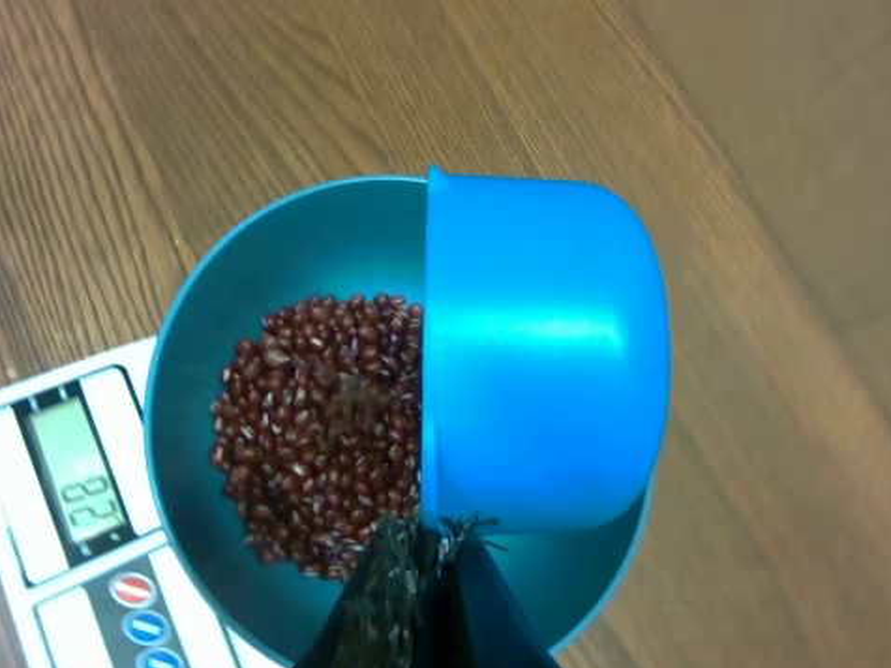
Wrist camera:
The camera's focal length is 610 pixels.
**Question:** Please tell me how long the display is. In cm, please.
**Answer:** 5.2 cm.

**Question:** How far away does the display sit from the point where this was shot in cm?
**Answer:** 22.9 cm.

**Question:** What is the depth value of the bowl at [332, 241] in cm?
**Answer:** 23.3 cm.

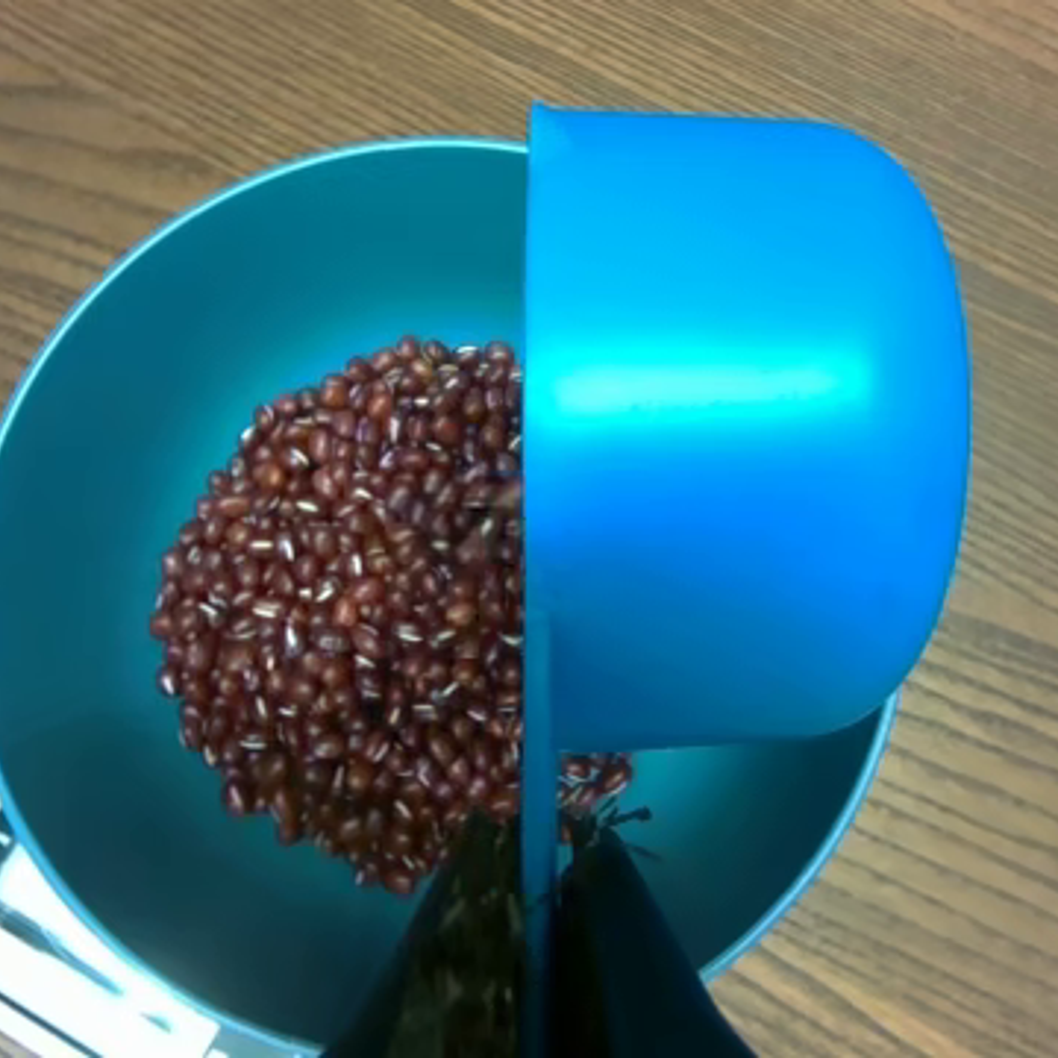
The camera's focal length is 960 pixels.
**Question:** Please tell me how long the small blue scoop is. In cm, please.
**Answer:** 7.0 cm.

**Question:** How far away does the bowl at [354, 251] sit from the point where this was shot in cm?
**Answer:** 20.4 cm.

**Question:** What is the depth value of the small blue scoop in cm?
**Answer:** 9.3 cm.

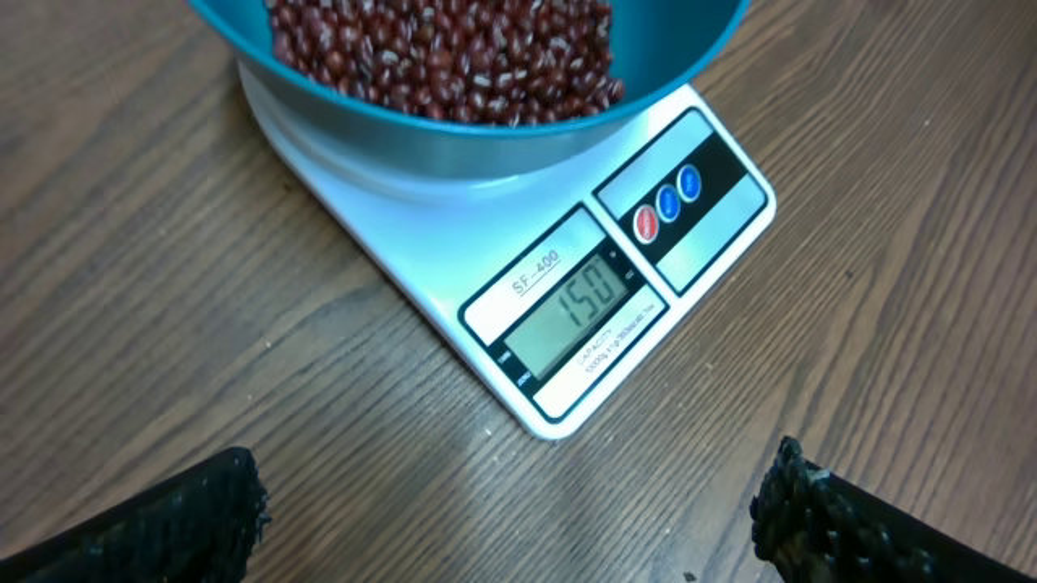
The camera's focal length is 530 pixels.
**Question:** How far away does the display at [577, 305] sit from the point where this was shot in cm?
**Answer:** 20.3 cm.

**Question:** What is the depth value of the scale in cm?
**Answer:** 20.0 cm.

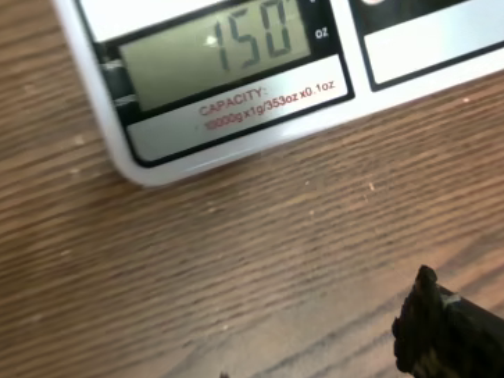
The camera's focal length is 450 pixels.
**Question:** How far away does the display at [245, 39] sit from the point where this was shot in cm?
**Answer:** 12.9 cm.

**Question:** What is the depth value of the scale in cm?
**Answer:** 12.8 cm.

